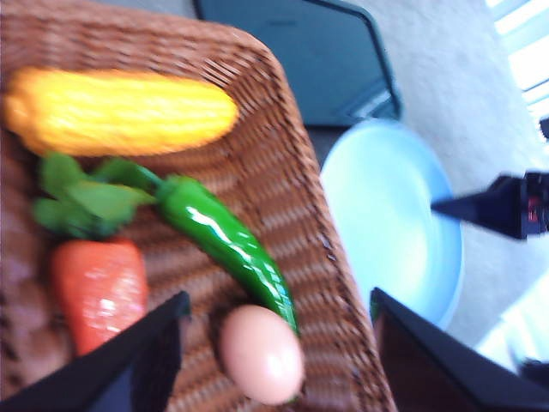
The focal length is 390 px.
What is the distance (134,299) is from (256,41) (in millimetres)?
189

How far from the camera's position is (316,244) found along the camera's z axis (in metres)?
0.268

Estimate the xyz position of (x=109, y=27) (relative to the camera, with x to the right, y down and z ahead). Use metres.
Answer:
(-0.095, -0.096, 0.212)

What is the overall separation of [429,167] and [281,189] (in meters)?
0.234

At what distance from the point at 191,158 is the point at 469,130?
512 mm

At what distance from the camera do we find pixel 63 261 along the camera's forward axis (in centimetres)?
17.7

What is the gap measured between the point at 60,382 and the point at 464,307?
472 mm

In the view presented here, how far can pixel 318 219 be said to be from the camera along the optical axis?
0.267 meters

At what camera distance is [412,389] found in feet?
0.313

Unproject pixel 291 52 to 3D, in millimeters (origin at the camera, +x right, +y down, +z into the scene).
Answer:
(6, -153, 391)

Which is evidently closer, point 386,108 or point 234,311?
point 234,311

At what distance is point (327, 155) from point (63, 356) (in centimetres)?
27.6

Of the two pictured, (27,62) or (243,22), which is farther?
(243,22)

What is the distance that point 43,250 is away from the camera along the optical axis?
0.185 metres

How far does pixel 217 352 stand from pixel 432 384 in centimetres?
18.5

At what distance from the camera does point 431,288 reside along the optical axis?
0.410 meters

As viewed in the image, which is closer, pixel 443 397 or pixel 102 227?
pixel 443 397

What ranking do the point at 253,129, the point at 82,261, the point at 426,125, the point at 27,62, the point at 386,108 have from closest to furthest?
the point at 82,261
the point at 27,62
the point at 253,129
the point at 386,108
the point at 426,125

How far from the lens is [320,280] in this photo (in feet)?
0.880

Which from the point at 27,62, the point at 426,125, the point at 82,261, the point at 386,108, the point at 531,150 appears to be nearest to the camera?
the point at 82,261

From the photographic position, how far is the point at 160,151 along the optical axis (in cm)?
23.5

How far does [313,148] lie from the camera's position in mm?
372

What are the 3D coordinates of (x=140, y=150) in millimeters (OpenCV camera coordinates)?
(-82, -31, 222)
